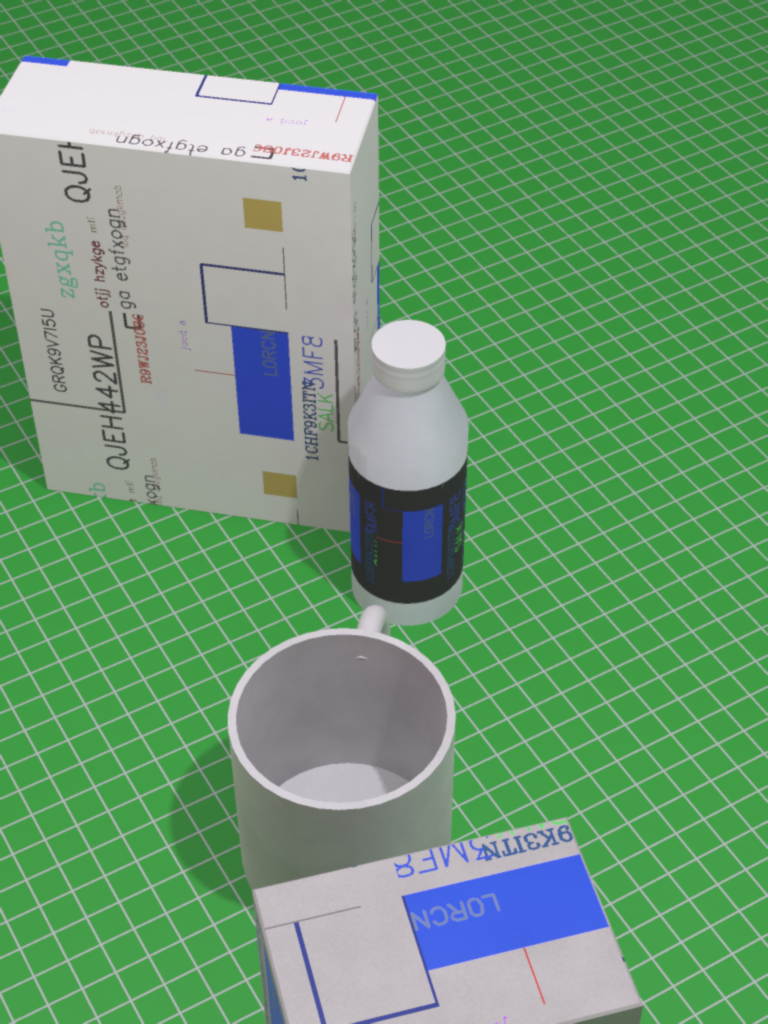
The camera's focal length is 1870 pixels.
Q: How far would I have to move to get from the spot at (x=169, y=151) to the box at (x=192, y=283) in a straight line? Tell me briefly.
A: Roughly 2.6 in in a straight line.
Q: Let me know the depth of the bottle at (x=408, y=479). Answer in a sentence.
A: It's about 30.7 in away.
Q: What's the distance to the box at (x=192, y=283) from the camera position? Answer in a sentence.
A: That's 31.3 in.
Q: How much farther from the viewer is the mug at (x=340, y=750) than the spot at (x=574, y=969)? Tell me briefly.
A: Around 9.9 in deeper.
